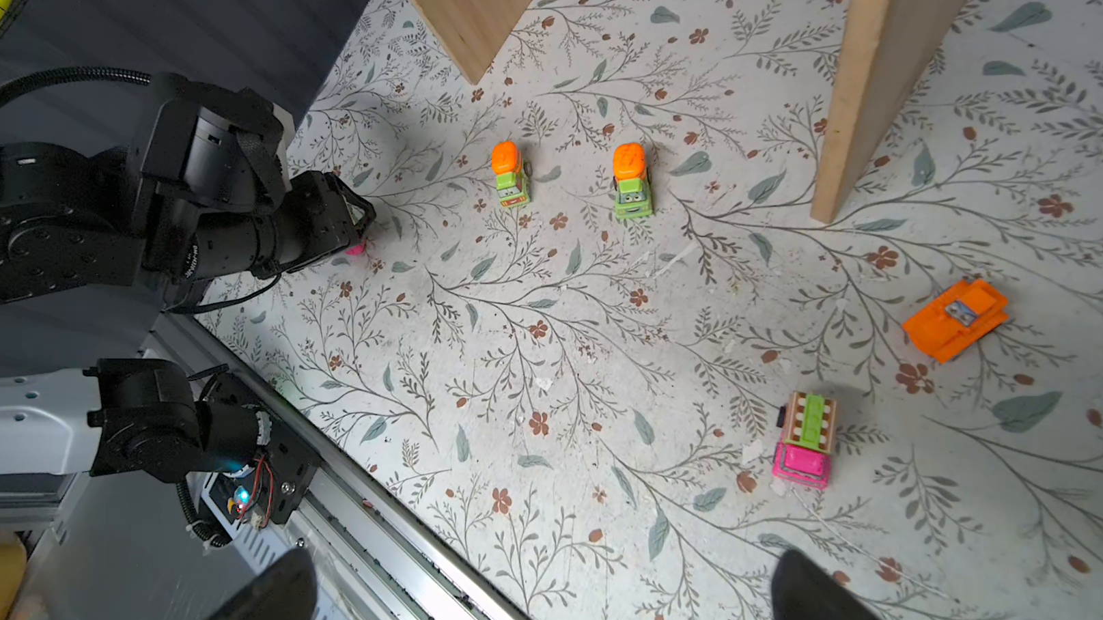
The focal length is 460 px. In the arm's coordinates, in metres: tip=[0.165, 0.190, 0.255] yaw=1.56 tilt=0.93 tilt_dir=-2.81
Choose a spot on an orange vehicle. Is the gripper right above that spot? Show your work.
Orange vehicle: pixel (966, 312)
Going straight down, the gripper lands at: (693, 529)
Offset right in the picture ~ 0.162 m
Offset up in the picture ~ 0.104 m
Picture right, in the arm's axes = (cos(yaw), sin(yaw)) = (cos(1.56), sin(1.56)) = (0.011, 1.000)
Picture up, in the arm's axes = (-sin(yaw), cos(yaw)) = (-1.000, 0.011)
Move = offset right * picture right + offset up * picture up = 0.162 * (0.011, 1.000) + 0.104 * (-1.000, 0.011) = (-0.102, 0.163) m
Target = tip + move = (0.165, 0.190) + (-0.102, 0.163) = (0.063, 0.353) m
Length of the move = sqrt((-0.102)**2 + 0.163**2) = 0.192 m
Lined up (within 0.02 m)? 0.192 >= 0.02, so no
